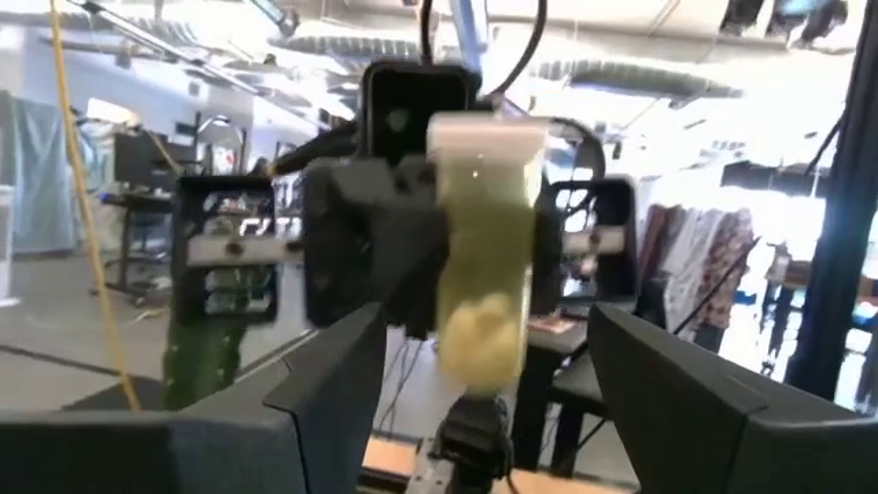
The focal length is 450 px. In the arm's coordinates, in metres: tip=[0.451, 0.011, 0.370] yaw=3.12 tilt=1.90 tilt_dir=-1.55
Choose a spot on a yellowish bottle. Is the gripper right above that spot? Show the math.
Yellowish bottle: pixel (486, 150)
Going straight down, the gripper lands at: (483, 328)
Error right in the image ≈ -0.006 m
Error up in the image ≈ -0.011 m (measured parallel to the ground, though from here the point appears above the landing spot)
Image right, in the arm's axes = (cos(yaw), sin(yaw)) = (cos(3.12), sin(3.12)) = (-1.000, 0.022)
Image up, in the arm's axes = (-sin(yaw), cos(yaw)) = (-0.022, -1.000)
Move = error right * image right + error up * image up = -0.006 * (-1.000, 0.022) + (-0.011) * (-0.022, -1.000) = (0.006, 0.011) m
Target = tip + move = (0.451, 0.011) + (0.006, 0.011) = (0.457, 0.022) m
Length of the move = sqrt(0.006^2 + 0.011^2) = 0.013 m
Lined up (within 0.02 m)? 0.013 < 0.02, so yes
